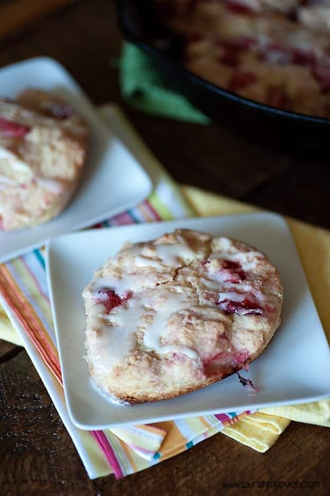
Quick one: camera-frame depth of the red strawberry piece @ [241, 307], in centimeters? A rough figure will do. I'd say 42 centimeters.
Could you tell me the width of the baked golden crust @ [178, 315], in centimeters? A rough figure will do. About 10 centimeters across.
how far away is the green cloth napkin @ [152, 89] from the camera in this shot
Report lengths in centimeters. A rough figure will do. I'd estimate 60 centimeters.
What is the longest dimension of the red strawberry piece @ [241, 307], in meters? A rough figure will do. 0.02 meters.
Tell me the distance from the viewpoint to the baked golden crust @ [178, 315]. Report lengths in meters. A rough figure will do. Depth: 0.42 meters.
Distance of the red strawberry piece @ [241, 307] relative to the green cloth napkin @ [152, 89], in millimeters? About 219 millimeters, straight-line.
